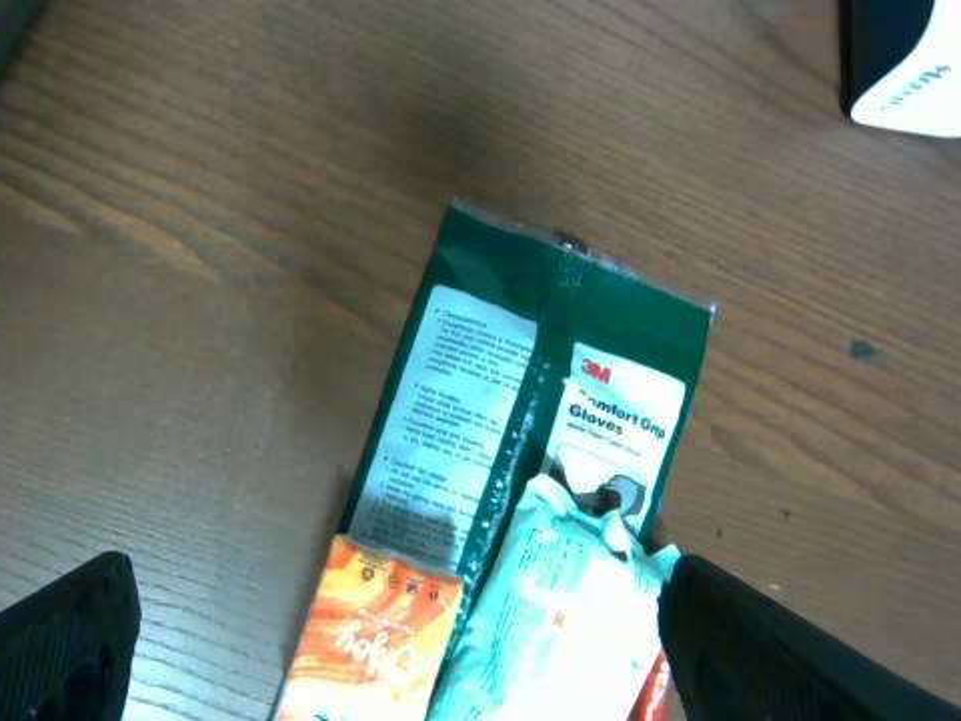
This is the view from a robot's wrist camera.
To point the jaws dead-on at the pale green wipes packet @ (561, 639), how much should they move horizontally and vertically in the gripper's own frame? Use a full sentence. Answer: The move is 64 mm to the right and 130 mm down.
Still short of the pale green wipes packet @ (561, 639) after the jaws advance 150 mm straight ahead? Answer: no
